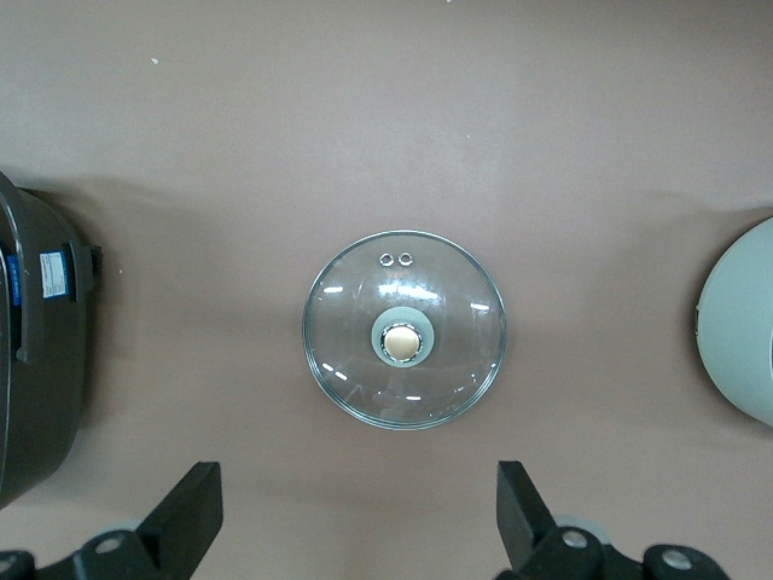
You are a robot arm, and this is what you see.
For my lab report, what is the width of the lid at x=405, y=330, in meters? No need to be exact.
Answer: 0.23 m
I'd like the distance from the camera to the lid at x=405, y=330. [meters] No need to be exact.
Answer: 0.50 m
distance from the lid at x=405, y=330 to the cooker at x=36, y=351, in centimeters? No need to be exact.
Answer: 34 cm
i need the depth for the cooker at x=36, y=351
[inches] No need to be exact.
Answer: 16 in
